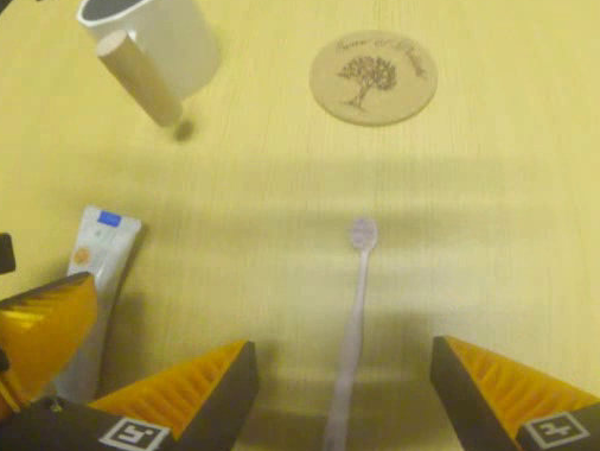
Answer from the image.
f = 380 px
How wide is the round coaster @ x=372, y=69 from the gripper's point of view?
A: 3.6 inches B: 6.1 inches
A: 3.6 inches
I want the one farther from the camera, the short wooden handle @ x=120, y=54 or the toothbrush @ x=362, y=235.
A: the short wooden handle B: the toothbrush
B: the toothbrush
